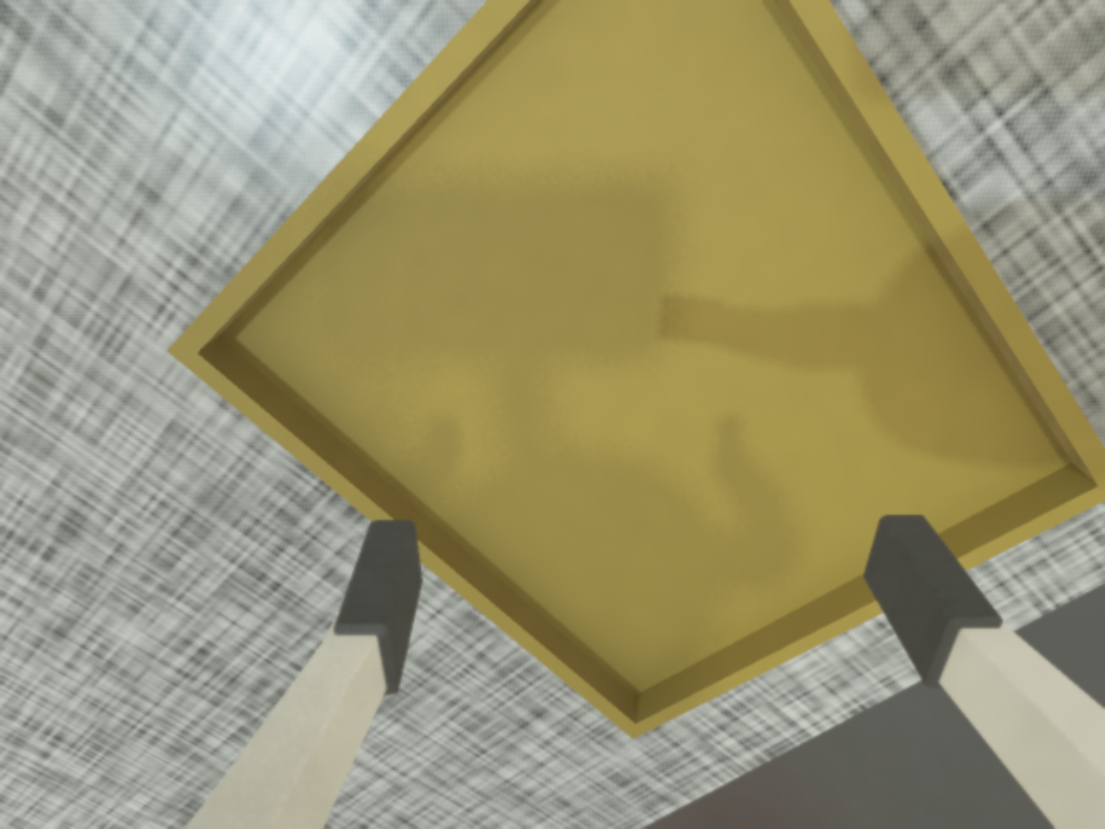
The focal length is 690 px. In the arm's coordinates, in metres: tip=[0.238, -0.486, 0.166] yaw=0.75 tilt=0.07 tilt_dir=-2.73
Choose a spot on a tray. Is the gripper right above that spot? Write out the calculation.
Tray: pixel (651, 342)
Spot straight below the gripper: (622, 303)
Error right in the picture ≈ 0.010 m
Error up in the picture ≈ -0.013 m
Picture right, in the arm's axes = (cos(yaw), sin(yaw)) = (cos(0.75), sin(0.75)) = (0.732, 0.682)
Picture up, in the arm's axes = (-sin(yaw), cos(yaw)) = (-0.682, 0.732)
Move = error right · picture right + error up · picture up = 0.010 · (0.732, 0.682) + (-0.013) · (-0.682, 0.732) = (0.016, -0.003) m
New position = tip + move = (0.238, -0.486) + (0.016, -0.003) = (0.254, -0.489) m
Distance to move = √(0.016² + (-0.003)²) = 0.016 m
Lined up (within 0.02 m)? 0.016 < 0.02, so yes
